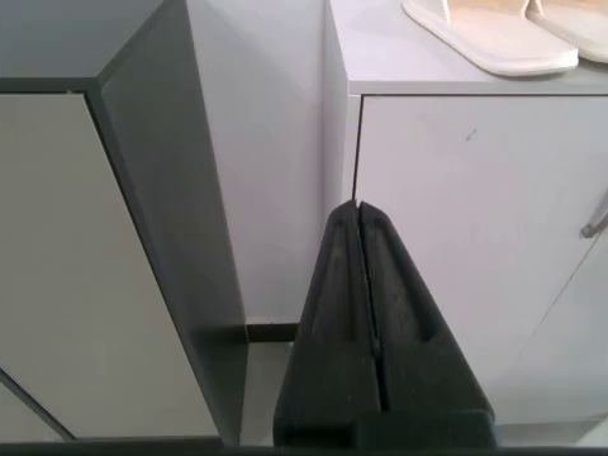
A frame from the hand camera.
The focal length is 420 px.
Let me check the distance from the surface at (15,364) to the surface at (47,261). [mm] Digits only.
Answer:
219
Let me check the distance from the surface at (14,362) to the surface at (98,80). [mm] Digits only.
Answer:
424
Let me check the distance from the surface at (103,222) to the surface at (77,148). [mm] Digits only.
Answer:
77
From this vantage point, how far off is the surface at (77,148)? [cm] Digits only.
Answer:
34.8
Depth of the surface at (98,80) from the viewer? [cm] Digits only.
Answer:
32.5
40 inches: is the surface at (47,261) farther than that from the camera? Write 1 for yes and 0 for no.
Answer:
0
